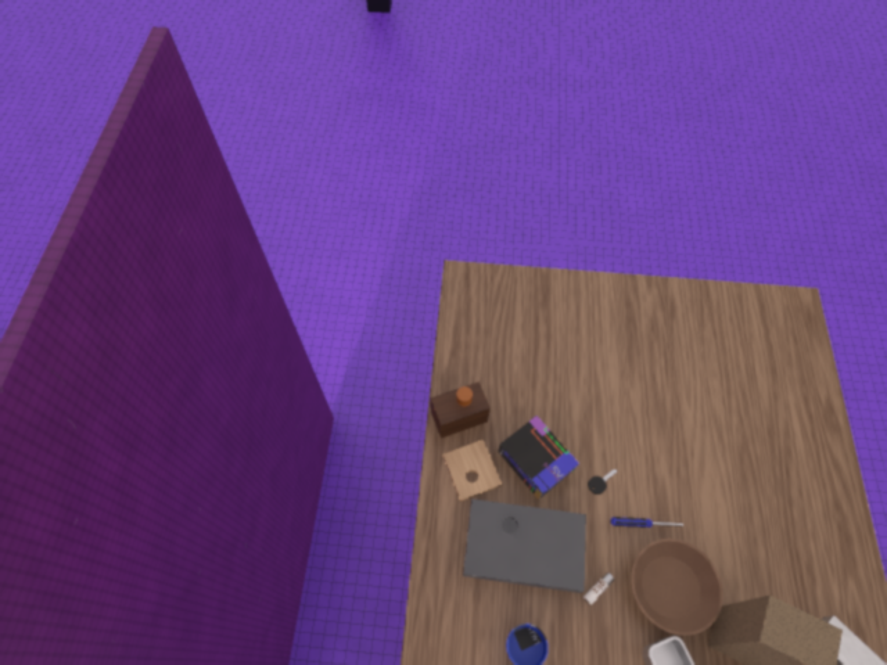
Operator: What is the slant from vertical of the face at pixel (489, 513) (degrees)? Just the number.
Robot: 90
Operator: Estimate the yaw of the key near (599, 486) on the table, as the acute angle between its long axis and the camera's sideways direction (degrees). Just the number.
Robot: 36
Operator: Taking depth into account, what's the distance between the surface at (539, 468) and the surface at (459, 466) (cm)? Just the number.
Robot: 12
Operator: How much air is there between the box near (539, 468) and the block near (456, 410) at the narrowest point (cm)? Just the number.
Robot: 5
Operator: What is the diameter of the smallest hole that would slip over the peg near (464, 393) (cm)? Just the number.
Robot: 2
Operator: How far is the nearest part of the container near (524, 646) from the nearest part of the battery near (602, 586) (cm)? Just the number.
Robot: 8
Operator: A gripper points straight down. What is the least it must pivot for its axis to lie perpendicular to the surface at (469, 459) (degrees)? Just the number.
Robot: 0
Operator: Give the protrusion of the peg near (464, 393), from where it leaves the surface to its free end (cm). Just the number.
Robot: 2
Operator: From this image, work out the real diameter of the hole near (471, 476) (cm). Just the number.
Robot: 2
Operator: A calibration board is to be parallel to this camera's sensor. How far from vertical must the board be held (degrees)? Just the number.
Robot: 62
